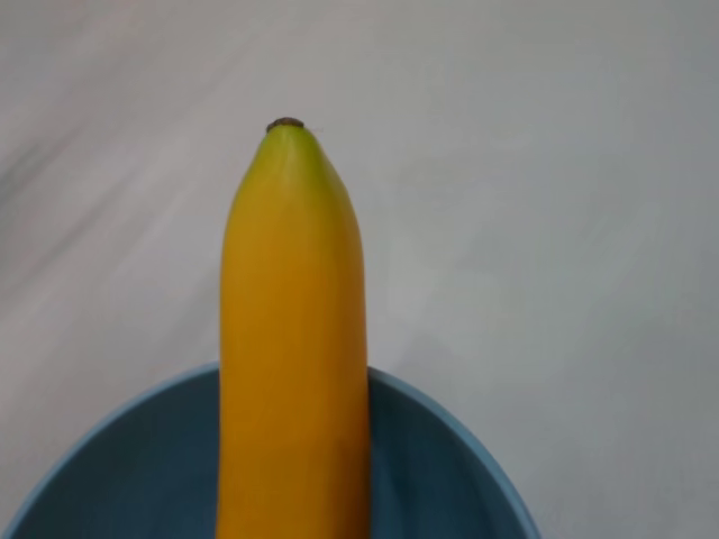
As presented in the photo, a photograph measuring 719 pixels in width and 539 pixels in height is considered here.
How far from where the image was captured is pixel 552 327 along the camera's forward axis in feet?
0.830

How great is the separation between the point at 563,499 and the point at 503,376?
0.046 metres

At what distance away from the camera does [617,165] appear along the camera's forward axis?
0.288m

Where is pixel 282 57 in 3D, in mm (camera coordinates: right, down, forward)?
(-49, -123, 394)

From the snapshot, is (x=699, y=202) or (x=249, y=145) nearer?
(x=699, y=202)

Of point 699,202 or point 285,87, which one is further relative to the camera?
point 285,87

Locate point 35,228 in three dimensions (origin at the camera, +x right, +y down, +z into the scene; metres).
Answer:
(-0.175, -0.022, 0.362)

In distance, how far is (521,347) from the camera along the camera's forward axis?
0.251 metres

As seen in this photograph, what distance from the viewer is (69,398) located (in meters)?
0.291

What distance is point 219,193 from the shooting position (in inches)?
13.42

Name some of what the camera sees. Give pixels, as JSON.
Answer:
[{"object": "bowl", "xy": [455, 472]}, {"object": "banana", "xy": [293, 337]}]

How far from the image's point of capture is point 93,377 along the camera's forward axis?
0.964 feet

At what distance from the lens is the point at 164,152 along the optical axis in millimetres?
371

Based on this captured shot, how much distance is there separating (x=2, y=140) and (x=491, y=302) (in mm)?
323

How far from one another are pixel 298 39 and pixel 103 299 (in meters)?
0.188

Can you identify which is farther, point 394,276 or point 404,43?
point 404,43

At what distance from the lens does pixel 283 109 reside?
1.202 ft

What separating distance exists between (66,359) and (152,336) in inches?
1.60
